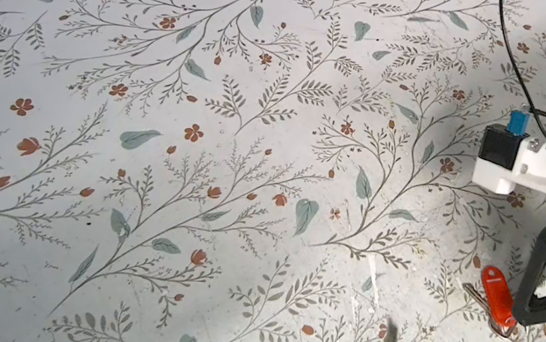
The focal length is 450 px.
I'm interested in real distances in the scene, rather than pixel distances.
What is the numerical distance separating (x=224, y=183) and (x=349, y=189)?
4.37 inches

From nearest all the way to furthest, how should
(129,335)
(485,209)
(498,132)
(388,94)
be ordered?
1. (498,132)
2. (129,335)
3. (485,209)
4. (388,94)

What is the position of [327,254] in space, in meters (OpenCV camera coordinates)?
(0.049, 0.065, 0.385)

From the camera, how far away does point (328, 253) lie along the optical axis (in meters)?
0.39

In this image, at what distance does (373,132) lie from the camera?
441mm

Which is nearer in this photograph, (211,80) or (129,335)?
(129,335)

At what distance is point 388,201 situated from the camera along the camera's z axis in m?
0.41

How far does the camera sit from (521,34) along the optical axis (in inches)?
20.00

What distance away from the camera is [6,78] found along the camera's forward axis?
0.47m

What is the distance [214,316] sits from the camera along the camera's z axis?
1.204ft

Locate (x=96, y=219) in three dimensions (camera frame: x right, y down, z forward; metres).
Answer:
(-0.131, 0.033, 0.404)

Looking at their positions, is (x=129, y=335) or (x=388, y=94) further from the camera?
(x=388, y=94)

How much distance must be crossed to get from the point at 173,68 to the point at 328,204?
20.2cm

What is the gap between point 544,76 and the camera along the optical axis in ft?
1.57

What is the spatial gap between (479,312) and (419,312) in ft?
0.17

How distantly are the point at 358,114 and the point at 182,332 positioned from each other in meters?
0.24

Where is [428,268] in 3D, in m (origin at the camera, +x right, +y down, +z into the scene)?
(0.137, 0.080, 0.378)

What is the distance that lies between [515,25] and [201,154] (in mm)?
415

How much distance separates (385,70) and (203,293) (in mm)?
278

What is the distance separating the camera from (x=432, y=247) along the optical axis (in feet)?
1.27

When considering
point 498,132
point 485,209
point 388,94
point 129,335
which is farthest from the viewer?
point 388,94

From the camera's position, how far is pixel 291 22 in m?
0.51
